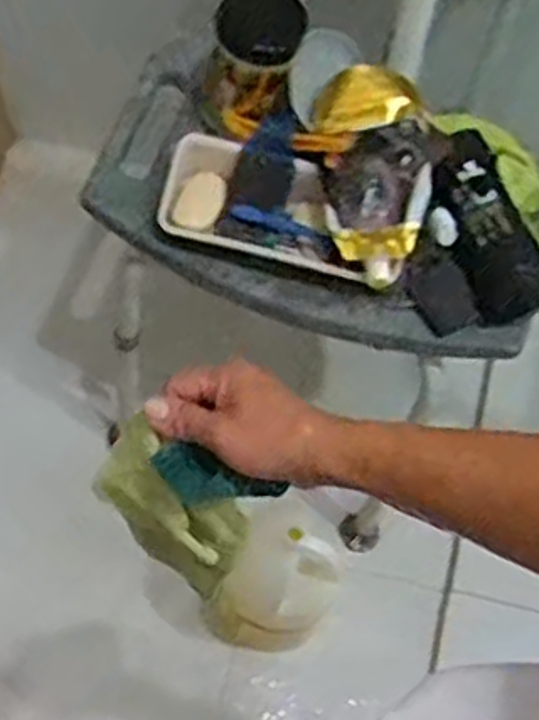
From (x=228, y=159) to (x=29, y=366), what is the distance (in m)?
0.552

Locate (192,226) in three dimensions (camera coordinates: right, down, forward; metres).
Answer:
(-0.086, -0.141, 1.082)

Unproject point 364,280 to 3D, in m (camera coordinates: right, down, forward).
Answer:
(0.097, -0.078, 1.049)

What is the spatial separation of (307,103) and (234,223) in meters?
0.146

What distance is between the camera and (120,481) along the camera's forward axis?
0.581 m

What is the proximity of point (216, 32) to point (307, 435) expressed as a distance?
681 millimetres

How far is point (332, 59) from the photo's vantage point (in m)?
1.092

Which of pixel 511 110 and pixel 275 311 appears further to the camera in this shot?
pixel 511 110

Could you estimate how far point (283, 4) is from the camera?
3.483ft

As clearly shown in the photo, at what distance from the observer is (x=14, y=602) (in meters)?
1.291

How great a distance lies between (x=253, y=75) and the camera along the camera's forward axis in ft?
3.582

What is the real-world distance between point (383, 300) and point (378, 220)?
3.47 inches

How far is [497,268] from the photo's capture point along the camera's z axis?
1073 mm

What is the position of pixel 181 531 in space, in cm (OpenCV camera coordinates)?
(-5.5, 10.8, 59.1)

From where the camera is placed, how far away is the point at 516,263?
1072mm

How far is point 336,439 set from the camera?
1.660 feet

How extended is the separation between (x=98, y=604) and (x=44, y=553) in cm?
10.6

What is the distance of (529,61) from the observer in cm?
127.4

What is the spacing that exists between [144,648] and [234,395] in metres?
0.854
